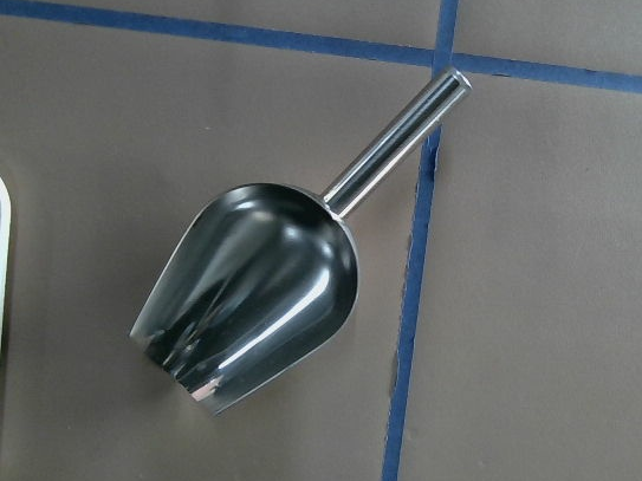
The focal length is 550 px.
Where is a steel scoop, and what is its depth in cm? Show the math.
Location: (255, 287)
Edge pixels: (168, 372), (463, 77)
Apparent size = √((463 − 168)² + (372 − 77)²) = 417 px
Physical size ≈ 23.4 cm
Depth = focal length × physical size / apparent size = 550 × 23.4 / 417 = 30.9 cm
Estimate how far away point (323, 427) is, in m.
0.34
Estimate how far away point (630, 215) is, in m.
0.34
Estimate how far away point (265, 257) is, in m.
0.30
